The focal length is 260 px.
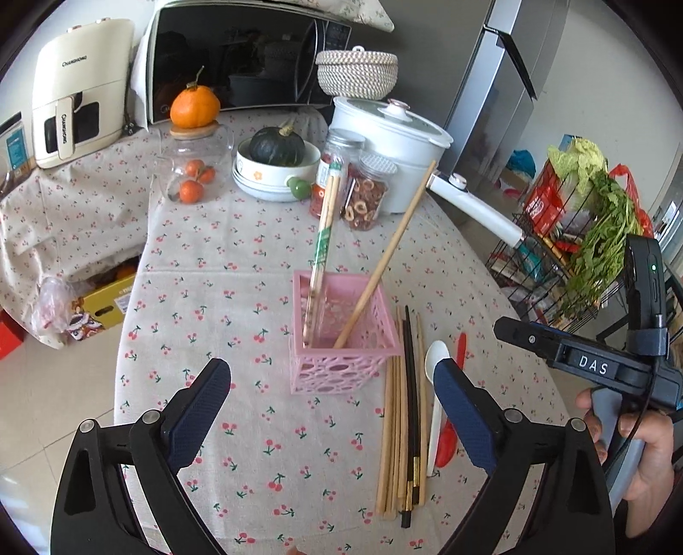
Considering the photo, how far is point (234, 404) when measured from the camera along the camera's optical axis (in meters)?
0.219

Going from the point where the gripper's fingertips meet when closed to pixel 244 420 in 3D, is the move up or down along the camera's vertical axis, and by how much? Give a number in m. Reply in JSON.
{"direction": "down", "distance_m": 0.088}

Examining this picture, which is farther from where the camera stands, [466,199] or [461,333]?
[466,199]

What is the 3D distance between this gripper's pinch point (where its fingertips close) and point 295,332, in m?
0.050

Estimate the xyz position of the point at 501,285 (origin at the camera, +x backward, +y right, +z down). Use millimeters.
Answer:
(-568, 425, -6)

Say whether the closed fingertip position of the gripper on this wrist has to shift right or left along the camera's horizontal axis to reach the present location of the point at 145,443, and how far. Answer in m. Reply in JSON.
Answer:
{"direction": "left", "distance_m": 0.054}

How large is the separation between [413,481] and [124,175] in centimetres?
69.0

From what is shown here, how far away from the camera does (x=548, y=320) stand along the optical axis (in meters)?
0.439

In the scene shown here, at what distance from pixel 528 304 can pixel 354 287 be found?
1.693ft

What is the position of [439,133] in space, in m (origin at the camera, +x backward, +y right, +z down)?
(-0.402, 0.200, -0.291)

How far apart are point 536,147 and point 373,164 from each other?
8.767ft

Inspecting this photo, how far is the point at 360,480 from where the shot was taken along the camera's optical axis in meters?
0.194

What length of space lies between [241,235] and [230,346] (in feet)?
0.569

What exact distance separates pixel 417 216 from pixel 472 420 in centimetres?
50.2

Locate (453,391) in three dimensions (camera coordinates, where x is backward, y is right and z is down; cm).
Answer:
(-8.8, 4.6, 4.0)

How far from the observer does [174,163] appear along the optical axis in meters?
0.319

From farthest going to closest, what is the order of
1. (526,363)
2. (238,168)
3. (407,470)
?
(238,168) → (526,363) → (407,470)

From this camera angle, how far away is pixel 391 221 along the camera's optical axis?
1.563 feet

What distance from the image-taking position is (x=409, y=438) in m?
0.226

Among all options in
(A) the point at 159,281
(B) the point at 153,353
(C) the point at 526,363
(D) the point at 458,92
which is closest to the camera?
(B) the point at 153,353

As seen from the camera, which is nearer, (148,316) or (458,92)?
(148,316)

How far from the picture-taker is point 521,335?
0.138 meters

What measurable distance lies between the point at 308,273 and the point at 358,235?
0.234 m

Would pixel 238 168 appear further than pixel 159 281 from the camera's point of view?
Yes

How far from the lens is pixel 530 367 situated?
0.315 meters

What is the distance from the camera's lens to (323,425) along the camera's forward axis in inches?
8.92

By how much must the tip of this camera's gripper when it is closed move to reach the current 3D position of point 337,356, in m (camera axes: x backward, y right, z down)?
(-0.039, 0.002, 0.011)
